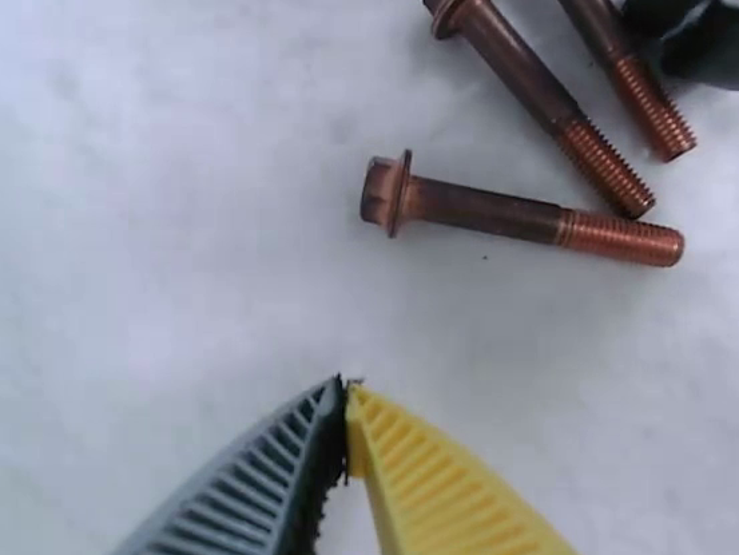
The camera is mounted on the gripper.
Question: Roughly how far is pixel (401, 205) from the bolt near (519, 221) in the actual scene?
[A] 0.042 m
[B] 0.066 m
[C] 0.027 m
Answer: [C]

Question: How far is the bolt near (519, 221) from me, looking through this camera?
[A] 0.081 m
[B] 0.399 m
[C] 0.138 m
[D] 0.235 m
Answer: [C]

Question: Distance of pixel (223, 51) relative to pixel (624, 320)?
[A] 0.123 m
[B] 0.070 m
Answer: [A]

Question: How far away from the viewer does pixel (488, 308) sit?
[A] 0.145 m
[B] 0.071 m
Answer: [A]

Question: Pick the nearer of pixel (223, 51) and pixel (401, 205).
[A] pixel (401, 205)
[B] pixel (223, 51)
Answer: [A]

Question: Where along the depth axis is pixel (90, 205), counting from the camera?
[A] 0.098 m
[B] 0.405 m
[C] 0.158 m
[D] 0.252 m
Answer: [C]

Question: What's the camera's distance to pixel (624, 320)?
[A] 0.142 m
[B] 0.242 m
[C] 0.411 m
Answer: [A]

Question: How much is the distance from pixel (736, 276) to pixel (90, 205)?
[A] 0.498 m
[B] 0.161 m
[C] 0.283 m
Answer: [B]

